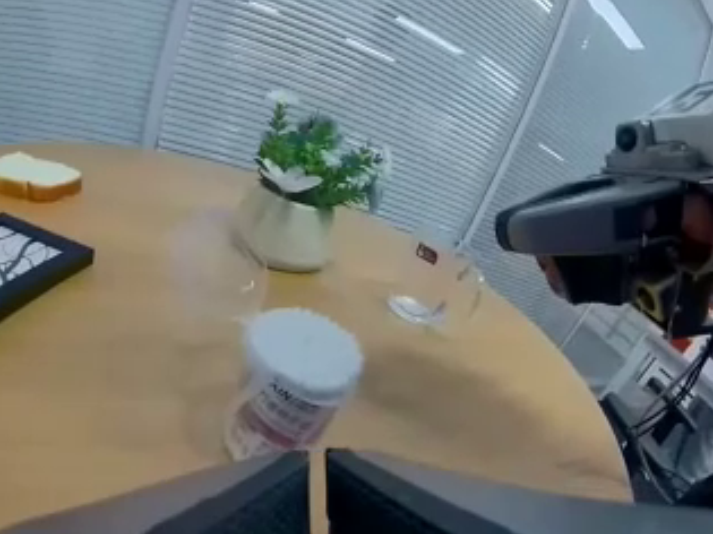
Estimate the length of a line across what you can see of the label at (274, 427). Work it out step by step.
Actual size ≈ 3.7 cm
Opposite edges: (236, 408), (309, 444)
Size in pixels = √((309 - 236)² + (444 - 408)²) = 81 px
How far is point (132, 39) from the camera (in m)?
0.71
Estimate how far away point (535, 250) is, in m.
0.17
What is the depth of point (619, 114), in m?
1.04
